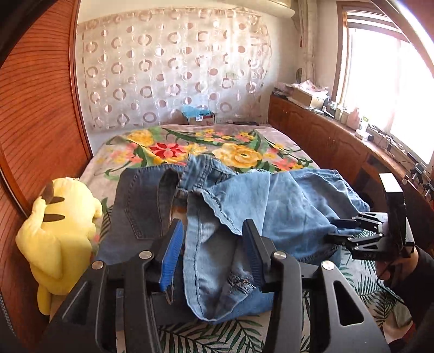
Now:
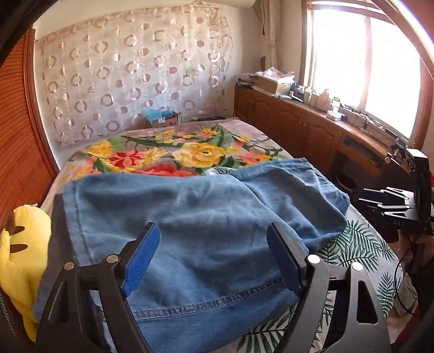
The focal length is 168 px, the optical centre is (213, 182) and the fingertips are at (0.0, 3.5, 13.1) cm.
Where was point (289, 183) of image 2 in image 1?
[324, 188]
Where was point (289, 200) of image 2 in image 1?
[324, 201]
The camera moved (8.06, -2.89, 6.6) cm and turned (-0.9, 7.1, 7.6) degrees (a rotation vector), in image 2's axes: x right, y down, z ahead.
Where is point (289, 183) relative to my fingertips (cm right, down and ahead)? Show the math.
Same point in image 1: (324, 188)
Lens distortion: too large to triangulate
Depth by eye ≈ 33.8 cm
Right of the camera ≈ 16.6 cm
Down from the camera ≈ 0.2 cm
Offset = (right, down, depth) - fingertips = (16.6, 0.2, 33.8) - (0.0, 3.5, 13.1) = (16.6, -3.3, 20.7) cm
Between the fingers? no
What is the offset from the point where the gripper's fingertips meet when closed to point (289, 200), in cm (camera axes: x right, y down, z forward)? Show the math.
Same point in image 1: (324, 201)
Lens distortion: too large to triangulate
Depth by eye ≈ 30.4 cm
Right of the camera ≈ 14.9 cm
Down from the camera ≈ 3.6 cm
Offset = (right, down, depth) - fingertips = (14.9, 3.6, 30.4) - (0.0, 3.5, 13.1) = (14.9, 0.1, 17.3) cm
Between the fingers? no
